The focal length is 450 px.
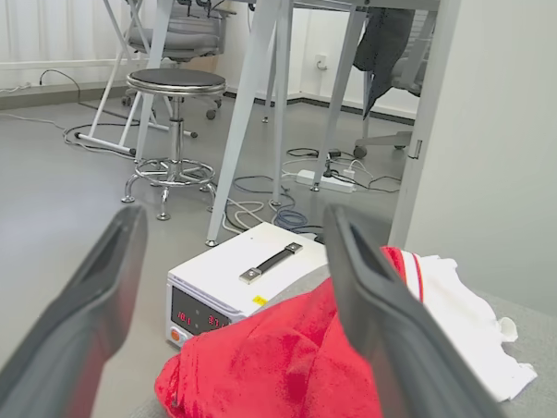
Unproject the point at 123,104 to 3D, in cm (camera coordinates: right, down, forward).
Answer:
(-100.2, -68.2, 278.9)

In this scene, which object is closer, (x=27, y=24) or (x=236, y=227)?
(x=236, y=227)

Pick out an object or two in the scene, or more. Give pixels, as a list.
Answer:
- stool (175, 123)

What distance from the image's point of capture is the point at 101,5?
2858 millimetres

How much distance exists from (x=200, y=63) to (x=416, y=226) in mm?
2322

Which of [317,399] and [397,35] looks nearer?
[317,399]

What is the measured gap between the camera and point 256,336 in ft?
1.283

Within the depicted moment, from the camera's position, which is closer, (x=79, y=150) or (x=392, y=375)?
(x=392, y=375)

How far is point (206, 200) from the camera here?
160.7 cm

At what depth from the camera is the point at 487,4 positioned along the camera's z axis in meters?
0.676

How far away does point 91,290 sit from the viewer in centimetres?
7.7

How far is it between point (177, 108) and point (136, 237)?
1.401 meters

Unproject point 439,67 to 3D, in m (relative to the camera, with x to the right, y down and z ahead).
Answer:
(0.250, -0.225, 0.740)

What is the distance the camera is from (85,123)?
2419 mm

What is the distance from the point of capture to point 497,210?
758 millimetres

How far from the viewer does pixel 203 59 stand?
2.832 m

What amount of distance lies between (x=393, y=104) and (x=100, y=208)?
2.558 metres

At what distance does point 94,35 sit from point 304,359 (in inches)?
125.39
